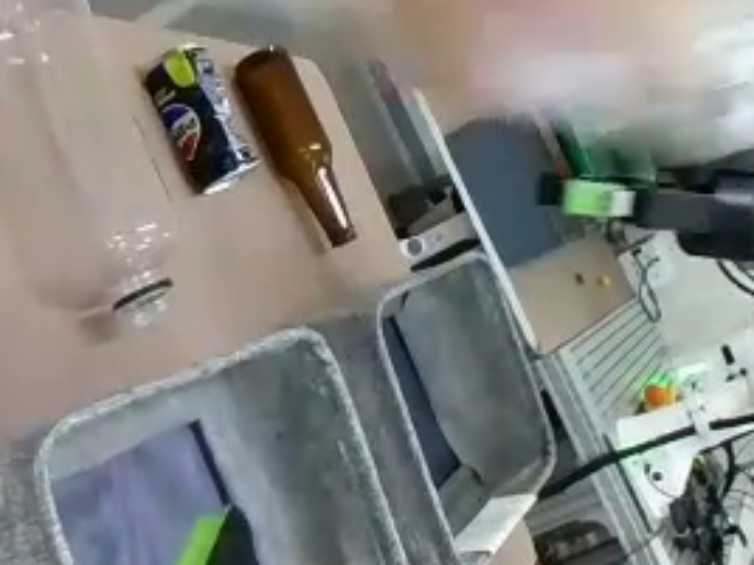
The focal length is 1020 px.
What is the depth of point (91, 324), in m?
0.61
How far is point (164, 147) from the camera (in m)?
0.76
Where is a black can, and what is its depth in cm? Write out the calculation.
Pixel: (189, 88)
Endpoints: (166, 133), (233, 103)
Size in the image = √((233 - 166)² + (133 - 103)²) = 73 px
Physical size ≈ 5.8 cm
Distance = focal length × physical size / size in the image = 1020 × 5.8 / 73 = 81.0 cm
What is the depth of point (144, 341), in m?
0.66
